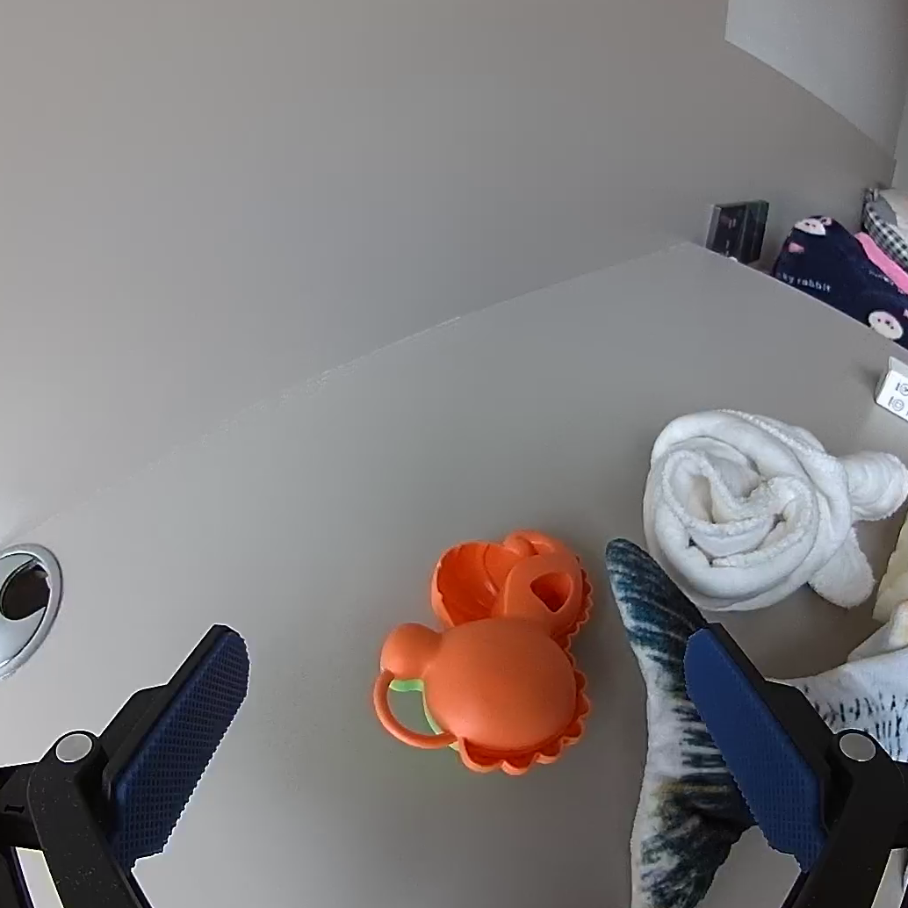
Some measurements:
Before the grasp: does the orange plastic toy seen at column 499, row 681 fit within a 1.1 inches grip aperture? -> no
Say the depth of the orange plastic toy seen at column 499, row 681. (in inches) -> 4.7
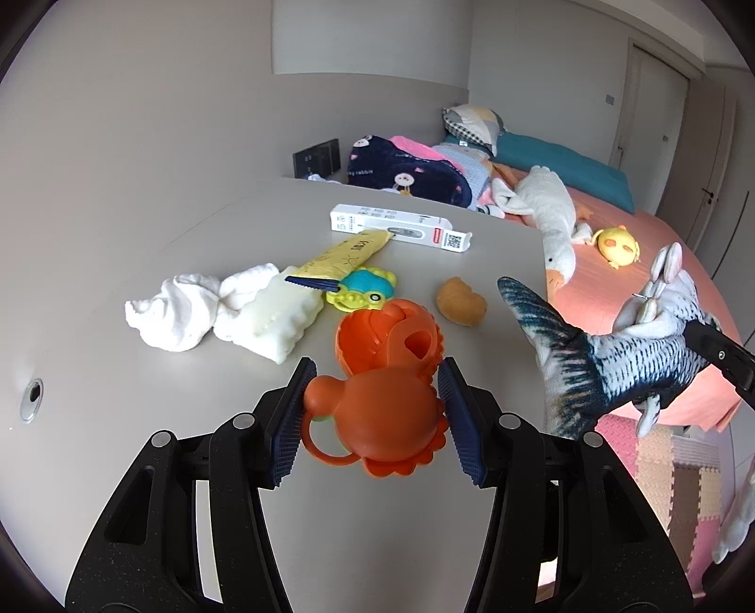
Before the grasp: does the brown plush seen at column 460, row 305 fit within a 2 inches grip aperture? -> yes
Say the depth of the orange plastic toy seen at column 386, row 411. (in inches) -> 3.5
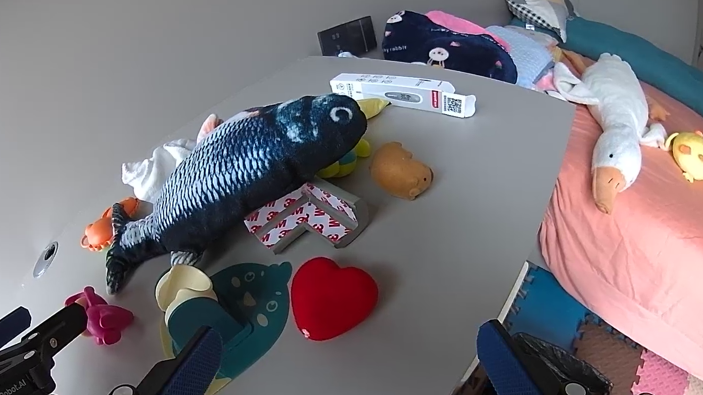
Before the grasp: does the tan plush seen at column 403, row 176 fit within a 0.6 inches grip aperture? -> no
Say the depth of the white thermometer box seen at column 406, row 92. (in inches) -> 11.9
